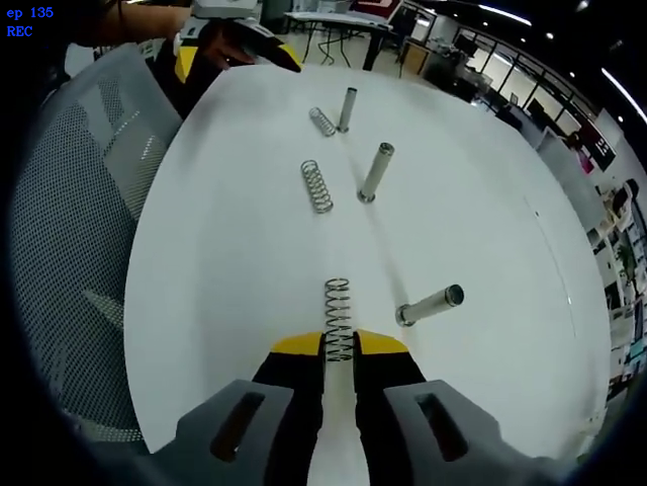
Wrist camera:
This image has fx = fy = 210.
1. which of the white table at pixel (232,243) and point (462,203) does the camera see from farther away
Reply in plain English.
Point (462,203) lies farther out.
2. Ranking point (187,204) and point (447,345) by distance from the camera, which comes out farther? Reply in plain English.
Point (187,204), by depth.
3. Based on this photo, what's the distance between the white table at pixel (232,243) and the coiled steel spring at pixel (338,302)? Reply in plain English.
approx 8.9 cm
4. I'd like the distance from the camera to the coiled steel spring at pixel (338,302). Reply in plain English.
Roughly 14.0 cm.
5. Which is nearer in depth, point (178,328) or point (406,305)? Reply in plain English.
Point (178,328).
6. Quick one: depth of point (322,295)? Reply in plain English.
Maybe 14.1 cm.
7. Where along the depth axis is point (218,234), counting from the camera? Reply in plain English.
Somewhere near 15.0 cm.
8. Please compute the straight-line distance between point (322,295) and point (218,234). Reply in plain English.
Roughly 9.2 cm.
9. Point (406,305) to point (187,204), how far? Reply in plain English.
20.1 cm or so.
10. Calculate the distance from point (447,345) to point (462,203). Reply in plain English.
About 16.7 cm apart.
